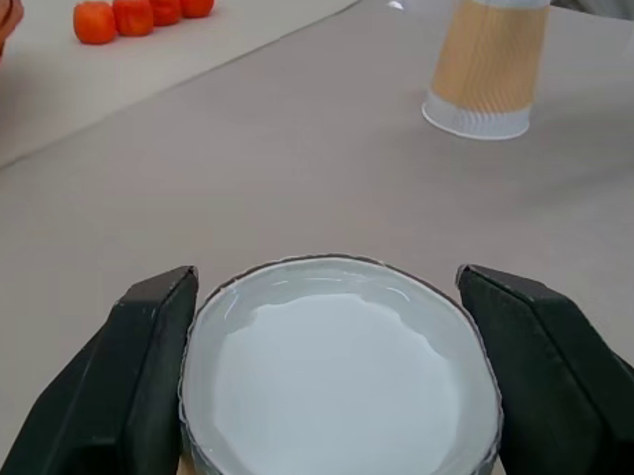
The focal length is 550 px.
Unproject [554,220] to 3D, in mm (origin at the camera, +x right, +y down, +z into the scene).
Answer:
(119, -8, 279)

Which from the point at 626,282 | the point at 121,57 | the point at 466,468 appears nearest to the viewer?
the point at 466,468

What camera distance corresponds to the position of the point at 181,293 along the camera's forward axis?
0.294 feet

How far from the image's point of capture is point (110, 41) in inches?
18.35

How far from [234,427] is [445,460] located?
29 mm

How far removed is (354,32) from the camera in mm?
518

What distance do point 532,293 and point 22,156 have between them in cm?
30.5

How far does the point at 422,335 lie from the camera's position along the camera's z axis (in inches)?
3.55

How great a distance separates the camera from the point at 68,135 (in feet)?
1.073

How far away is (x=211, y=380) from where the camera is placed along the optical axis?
0.082 meters

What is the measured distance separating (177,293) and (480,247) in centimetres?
19.8

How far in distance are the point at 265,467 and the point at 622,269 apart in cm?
23.2

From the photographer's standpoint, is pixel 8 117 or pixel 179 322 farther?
pixel 8 117

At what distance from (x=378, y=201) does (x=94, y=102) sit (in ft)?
0.708

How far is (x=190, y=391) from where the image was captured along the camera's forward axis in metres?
0.080

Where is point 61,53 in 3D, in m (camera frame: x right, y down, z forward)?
(-0.213, -0.154, 0.440)

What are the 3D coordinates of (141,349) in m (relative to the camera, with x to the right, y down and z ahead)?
(-0.023, 0.015, 0.069)

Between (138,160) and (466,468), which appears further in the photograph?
(138,160)

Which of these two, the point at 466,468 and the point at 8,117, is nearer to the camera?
the point at 466,468

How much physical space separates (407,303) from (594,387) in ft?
0.112

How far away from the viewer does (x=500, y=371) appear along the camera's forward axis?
0.278ft

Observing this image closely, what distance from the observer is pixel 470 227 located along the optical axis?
27.0 cm

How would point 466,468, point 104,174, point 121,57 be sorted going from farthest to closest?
point 121,57 > point 104,174 > point 466,468
